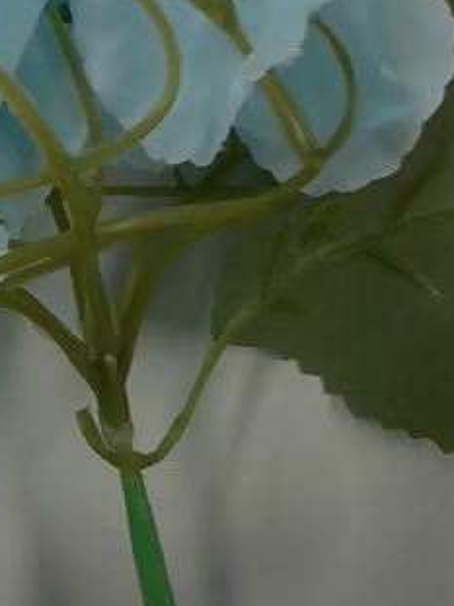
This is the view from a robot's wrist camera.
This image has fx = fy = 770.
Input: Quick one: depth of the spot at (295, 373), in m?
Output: 0.15 metres
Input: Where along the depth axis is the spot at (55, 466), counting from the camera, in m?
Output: 0.15 metres
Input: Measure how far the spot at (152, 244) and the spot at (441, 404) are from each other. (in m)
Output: 0.07 metres
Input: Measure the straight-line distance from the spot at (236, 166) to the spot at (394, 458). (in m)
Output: 0.07 metres
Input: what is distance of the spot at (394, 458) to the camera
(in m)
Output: 0.16 metres
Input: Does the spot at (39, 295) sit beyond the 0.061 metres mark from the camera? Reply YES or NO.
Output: YES
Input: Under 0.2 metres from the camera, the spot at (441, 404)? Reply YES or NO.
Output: YES
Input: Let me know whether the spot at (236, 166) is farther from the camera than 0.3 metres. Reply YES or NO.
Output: NO
